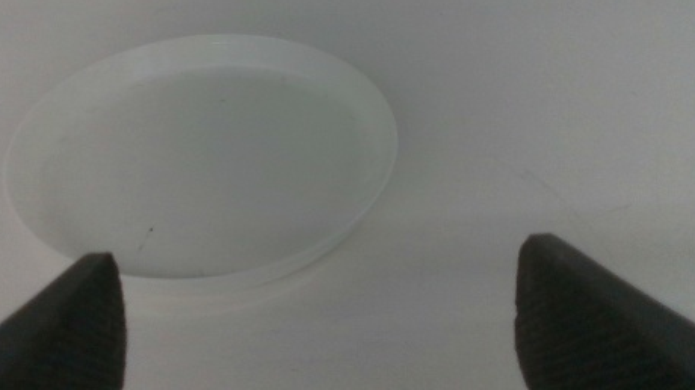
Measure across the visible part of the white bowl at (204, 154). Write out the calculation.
Actual size ≈ 18.5 cm
Edge pixels: (12, 139), (390, 173)
Size in pixels = sqrt((390 - 12)^2 + (173 - 139)^2) = 380 px
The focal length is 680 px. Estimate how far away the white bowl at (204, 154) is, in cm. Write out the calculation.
Depth = focal length * actual size / size in pixels = 680 * 18.5 / 380 = 33.1 cm
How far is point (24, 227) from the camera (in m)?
0.289
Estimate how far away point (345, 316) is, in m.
0.269
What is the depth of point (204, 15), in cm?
47.3
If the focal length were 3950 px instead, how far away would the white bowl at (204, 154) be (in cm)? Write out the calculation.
Depth = focal length * actual size / size in pixels = 3950 * 18.5 / 380 = 192.3 cm
